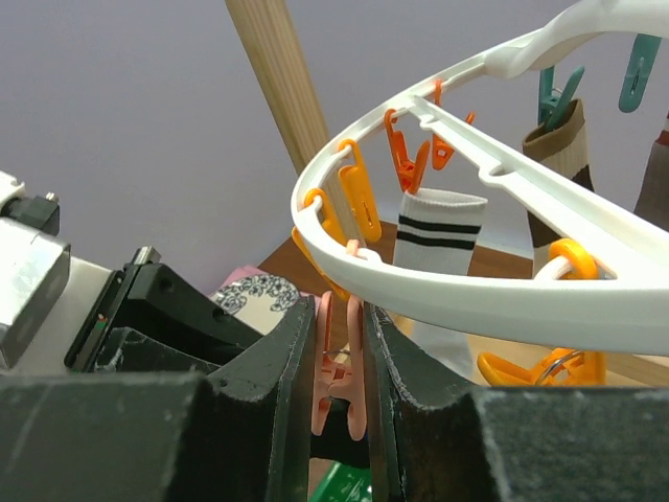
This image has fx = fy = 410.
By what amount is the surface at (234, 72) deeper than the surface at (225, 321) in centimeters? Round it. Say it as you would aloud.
Fifty-four centimetres.
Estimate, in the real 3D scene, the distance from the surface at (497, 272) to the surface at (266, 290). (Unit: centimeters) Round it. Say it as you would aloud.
Forty-three centimetres.
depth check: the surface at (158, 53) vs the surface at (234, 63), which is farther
The surface at (234, 63).
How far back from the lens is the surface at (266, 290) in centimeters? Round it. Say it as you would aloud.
Eighty centimetres.
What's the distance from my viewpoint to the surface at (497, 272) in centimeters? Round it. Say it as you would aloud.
Seventy-two centimetres.
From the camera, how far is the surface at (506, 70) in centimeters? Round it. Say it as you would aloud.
Twenty-four centimetres.
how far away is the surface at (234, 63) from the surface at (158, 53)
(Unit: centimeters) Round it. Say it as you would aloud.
Fifteen centimetres.
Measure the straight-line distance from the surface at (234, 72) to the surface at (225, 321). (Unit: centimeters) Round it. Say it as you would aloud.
Sixty-seven centimetres.
